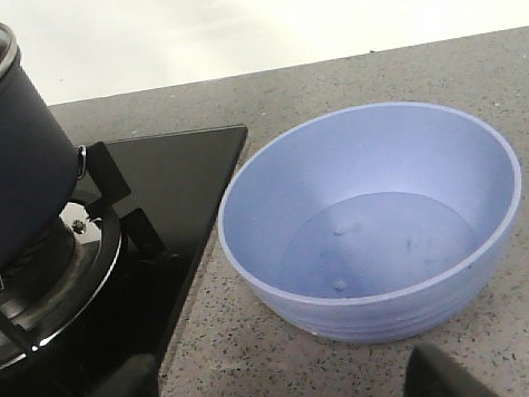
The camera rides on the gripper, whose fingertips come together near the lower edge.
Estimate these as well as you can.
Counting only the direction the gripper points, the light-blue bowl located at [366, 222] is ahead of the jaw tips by nine inches.
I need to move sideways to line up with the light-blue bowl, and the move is two inches right.
